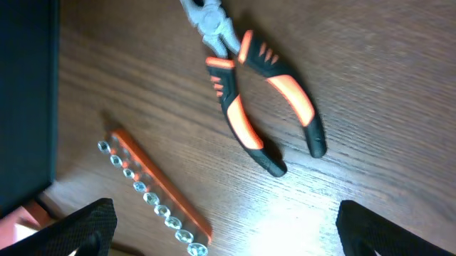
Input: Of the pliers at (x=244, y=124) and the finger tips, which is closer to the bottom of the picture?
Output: The finger tips.
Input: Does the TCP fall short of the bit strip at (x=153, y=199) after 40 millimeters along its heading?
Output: Yes.
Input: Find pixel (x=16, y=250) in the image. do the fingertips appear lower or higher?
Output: Higher.
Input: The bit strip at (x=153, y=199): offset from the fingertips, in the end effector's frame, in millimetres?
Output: Left: 55 millimeters, down: 50 millimeters, forward: 63 millimeters.
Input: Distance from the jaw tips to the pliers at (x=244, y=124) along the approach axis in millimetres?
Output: 63 millimeters.
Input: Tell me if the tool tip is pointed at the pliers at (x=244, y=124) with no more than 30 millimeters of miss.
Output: Yes.
